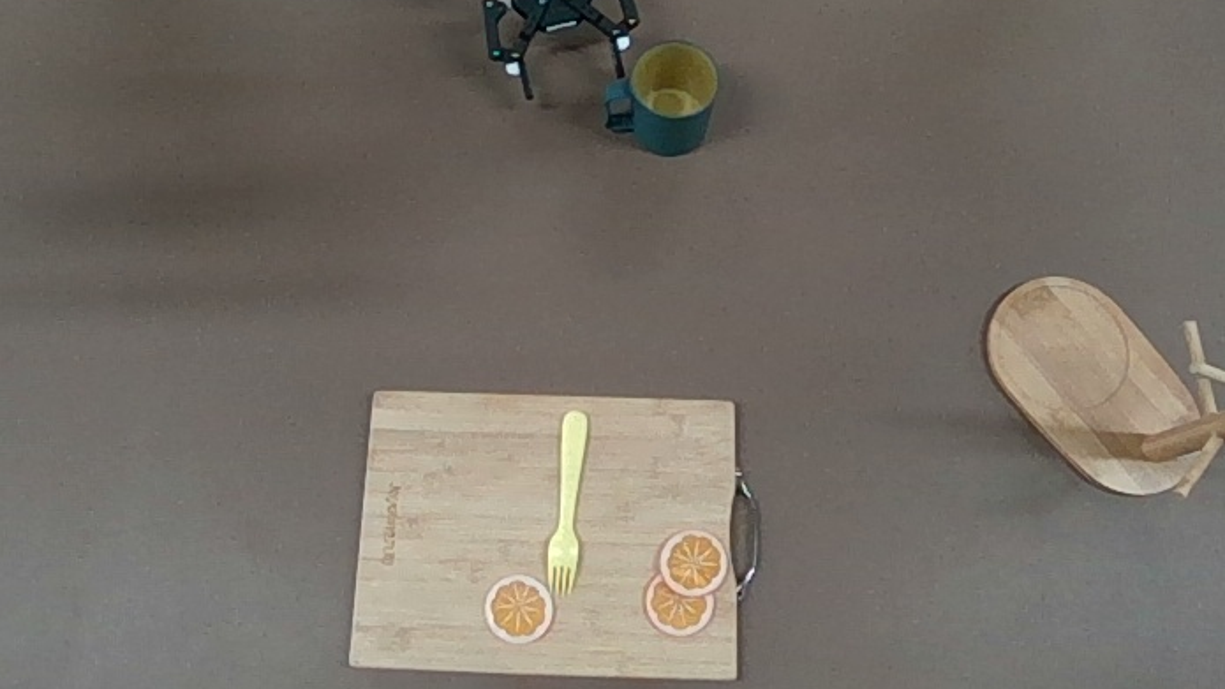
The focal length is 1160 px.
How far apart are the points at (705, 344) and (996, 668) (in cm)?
36.7
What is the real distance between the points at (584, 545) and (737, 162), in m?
0.400
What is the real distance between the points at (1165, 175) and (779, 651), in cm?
59.8
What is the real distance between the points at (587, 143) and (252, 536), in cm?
48.7
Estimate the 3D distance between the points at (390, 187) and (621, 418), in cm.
32.4
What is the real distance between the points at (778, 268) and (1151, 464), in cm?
36.7
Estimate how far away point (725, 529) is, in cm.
101.8
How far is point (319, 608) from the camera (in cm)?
101.3
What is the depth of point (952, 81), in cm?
118.1
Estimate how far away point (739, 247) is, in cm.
112.5
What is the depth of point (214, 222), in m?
1.145
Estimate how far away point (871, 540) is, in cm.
102.5
